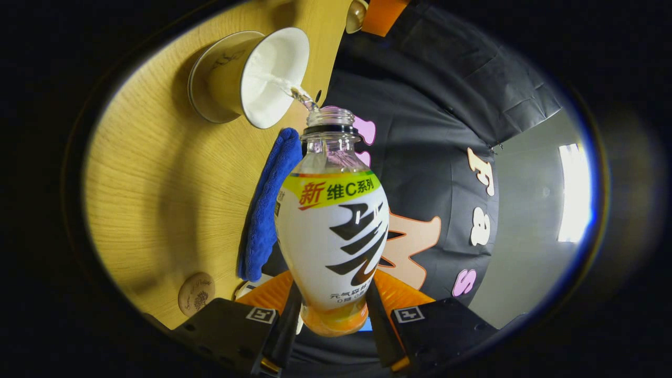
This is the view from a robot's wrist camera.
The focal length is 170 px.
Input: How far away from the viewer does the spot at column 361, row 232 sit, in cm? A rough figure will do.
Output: It's roughly 7 centimeters from the lens.
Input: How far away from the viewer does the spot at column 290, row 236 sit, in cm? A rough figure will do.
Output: It's roughly 7 centimeters from the lens.
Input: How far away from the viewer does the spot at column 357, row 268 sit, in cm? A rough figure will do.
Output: It's roughly 8 centimeters from the lens.
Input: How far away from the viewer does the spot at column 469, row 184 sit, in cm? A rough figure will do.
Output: It's roughly 82 centimeters from the lens.
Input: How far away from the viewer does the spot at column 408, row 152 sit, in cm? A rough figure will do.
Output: It's roughly 77 centimeters from the lens.
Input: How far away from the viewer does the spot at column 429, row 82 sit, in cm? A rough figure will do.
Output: It's roughly 64 centimeters from the lens.
